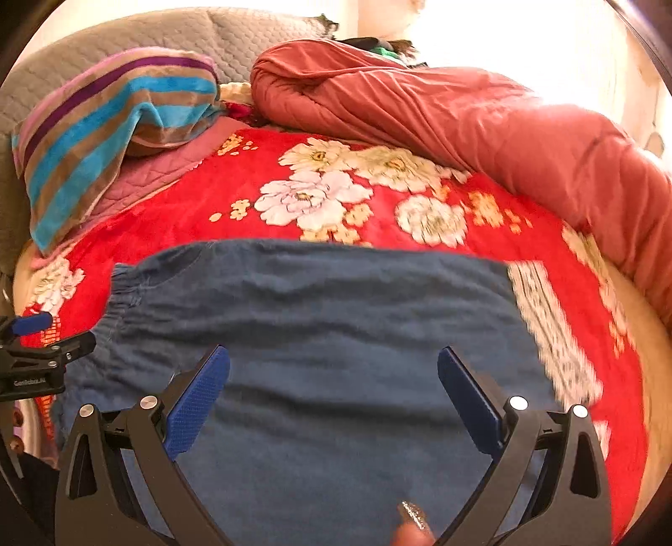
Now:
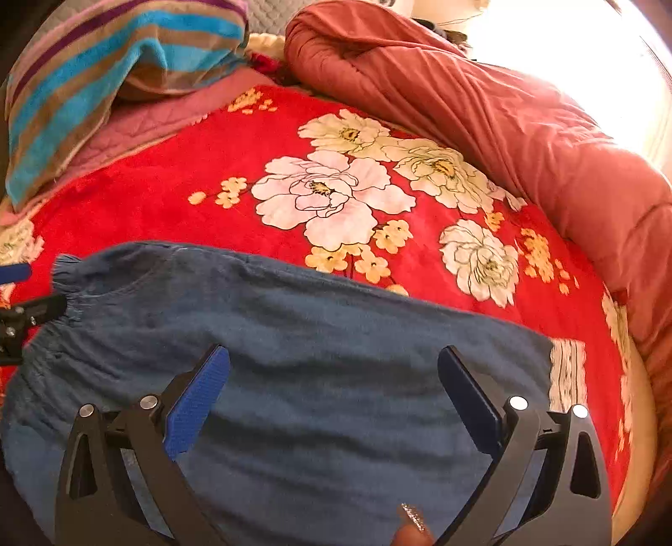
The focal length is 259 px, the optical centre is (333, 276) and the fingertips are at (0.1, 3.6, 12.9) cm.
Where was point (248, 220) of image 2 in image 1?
[256, 224]
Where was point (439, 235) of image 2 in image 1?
[394, 209]
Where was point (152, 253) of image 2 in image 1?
[195, 248]
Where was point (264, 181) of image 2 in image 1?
[262, 199]
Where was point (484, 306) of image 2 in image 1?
[436, 248]
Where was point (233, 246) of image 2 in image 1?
[251, 235]
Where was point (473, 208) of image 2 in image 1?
[422, 188]
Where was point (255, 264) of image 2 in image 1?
[268, 242]
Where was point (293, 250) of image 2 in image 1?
[291, 235]
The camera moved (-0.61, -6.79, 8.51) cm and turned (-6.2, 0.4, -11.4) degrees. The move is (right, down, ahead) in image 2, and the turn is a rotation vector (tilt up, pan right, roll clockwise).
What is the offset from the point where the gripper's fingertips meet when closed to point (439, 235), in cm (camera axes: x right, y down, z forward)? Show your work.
Match in image 1: (394, 209)
Lens distortion: small
With the camera's turn undone = (394, 209) rotated by (6.2, -0.4, 11.4) degrees = (409, 192)
Disparity in y = 192 - 235 = -43 px
Pixels from centre = 192 - 276 = -84 px
Depth = (focal length * move down - pixels from centre * move ahead) / disparity = (259 * (-6.79) - (-84) * 8.51) / (-43) = (-1758.61 - (-714.84)) / (-43) = -1043.77 / (-43) = 24.3 cm
Right of the camera: about 10.6 cm
Down from the camera: about -4.1 cm
From the fingertips = (right, down, depth) - fingertips = (10.6, -4.1, 24.3) - (0.1, 3.6, 12.9) = (10.5, -7.7, 11.4) cm
Between the fingers? no
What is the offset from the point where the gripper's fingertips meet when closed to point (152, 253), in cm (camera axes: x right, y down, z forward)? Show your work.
Match in image 1: (195, 248)
Lens distortion: too large to triangulate
Depth by eye: about 15.3 cm
Right of the camera: about -13.1 cm
Down from the camera: about -1.7 cm
From the fingertips = (right, down, depth) - fingertips = (-13.1, -1.7, 15.3) - (0.1, 3.6, 12.9) = (-13.2, -5.3, 2.4) cm
Between the fingers? no
